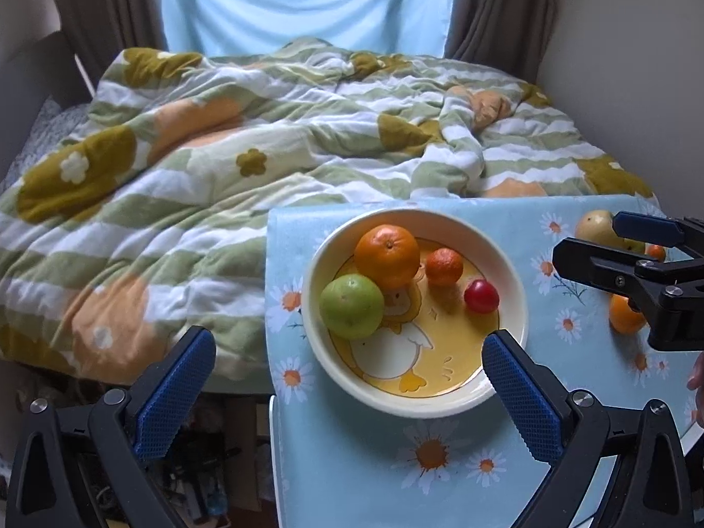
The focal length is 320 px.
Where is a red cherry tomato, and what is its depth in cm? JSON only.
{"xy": [480, 297], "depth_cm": 26.3}
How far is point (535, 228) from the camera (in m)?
0.355
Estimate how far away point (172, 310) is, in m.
0.454
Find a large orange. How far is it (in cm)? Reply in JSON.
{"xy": [388, 257], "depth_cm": 26.1}
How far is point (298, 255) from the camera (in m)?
0.317
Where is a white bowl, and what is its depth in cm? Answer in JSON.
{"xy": [425, 224], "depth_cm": 31.7}
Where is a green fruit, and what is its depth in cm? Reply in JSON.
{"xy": [351, 304], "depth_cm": 23.1}
